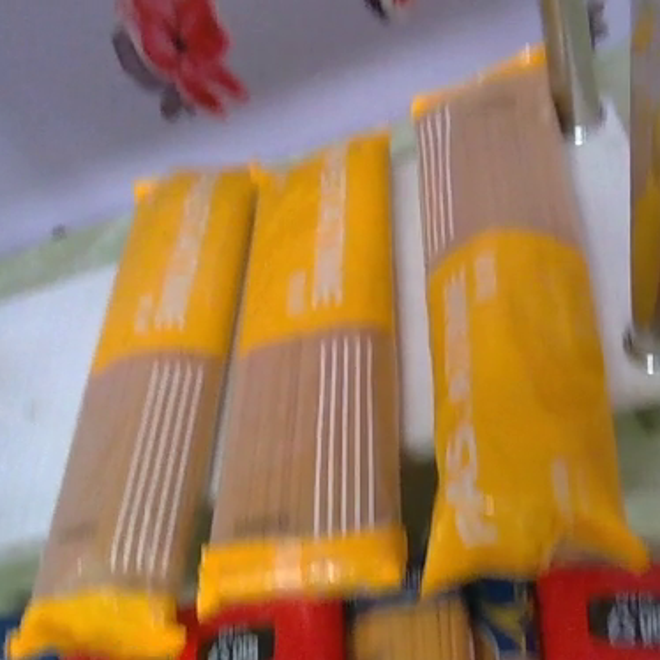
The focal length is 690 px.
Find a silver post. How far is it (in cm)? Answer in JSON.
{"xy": [567, 66], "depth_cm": 35.1}
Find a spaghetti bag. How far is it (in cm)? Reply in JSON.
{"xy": [135, 480], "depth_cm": 32.1}
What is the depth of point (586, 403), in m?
0.266
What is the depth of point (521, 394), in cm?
26.4
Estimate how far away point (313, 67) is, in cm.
51.3
